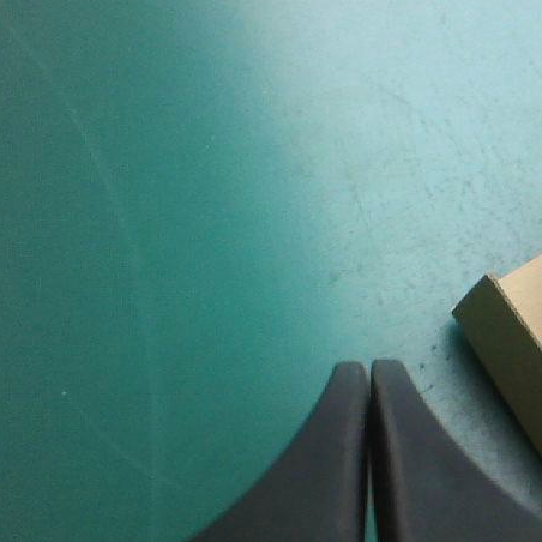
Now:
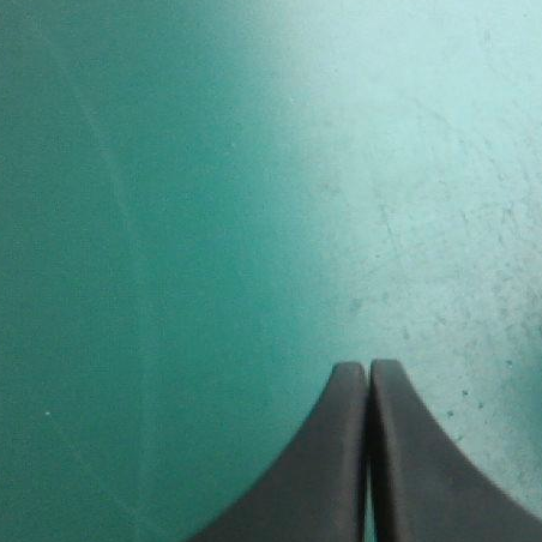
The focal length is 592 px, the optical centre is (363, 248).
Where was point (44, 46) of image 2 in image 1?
[28, 55]
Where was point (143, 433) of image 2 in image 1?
[150, 403]
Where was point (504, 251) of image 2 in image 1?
[465, 220]
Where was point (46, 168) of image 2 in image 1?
[40, 171]
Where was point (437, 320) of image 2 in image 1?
[407, 286]
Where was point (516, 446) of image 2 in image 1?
[481, 391]
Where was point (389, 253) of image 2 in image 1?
[361, 229]
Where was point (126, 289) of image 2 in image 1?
[124, 277]
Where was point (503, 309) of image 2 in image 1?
[465, 272]
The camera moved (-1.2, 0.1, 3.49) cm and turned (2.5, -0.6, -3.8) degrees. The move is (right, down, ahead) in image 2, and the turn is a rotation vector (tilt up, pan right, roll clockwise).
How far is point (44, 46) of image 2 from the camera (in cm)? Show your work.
Match in image 1: (28, 55)
Lens distortion: small
Without the rotation = (28, 55) rotated by (-2.5, 0.6, 3.8) degrees = (53, 63)
Disparity in y = 63 - 46 = 17 px
Pixels from centre = 63 - 248 = -185 px
Depth = (focal length * move down - pixels from centre * move ahead) / disparity = (592 * 0.1 - (-185) * 3.49) / 17 = (59.2 - (-645.65)) / 17 = 704.85 / 17 = 41.5 cm
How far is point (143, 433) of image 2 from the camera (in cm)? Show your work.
Match in image 1: (150, 403)
Lens distortion: small
Without the rotation = (150, 403) rotated by (-2.5, 0.6, 3.8) degrees = (144, 416)
Disparity in y = 416 - 433 = -17 px
Pixels from centre = 416 - 248 = 168 px
Depth = (focal length * move down - pixels from centre * move ahead) / disparity = (592 * 0.1 - 168 * 3.49) / (-17) = (59.2 - 586.32) / (-17) = -527.12 / (-17) = 31.0 cm
